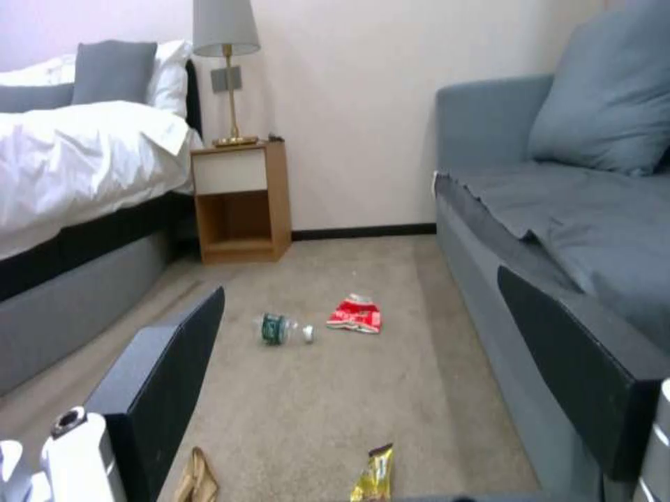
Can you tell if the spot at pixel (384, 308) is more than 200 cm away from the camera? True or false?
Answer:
False.
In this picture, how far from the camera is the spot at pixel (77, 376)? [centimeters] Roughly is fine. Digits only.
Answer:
94
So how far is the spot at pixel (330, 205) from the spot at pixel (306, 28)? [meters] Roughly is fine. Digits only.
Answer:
0.71
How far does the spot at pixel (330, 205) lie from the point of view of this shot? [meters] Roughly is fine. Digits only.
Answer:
1.94
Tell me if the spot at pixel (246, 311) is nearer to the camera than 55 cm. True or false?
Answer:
False.
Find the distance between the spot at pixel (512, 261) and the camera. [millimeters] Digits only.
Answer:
579
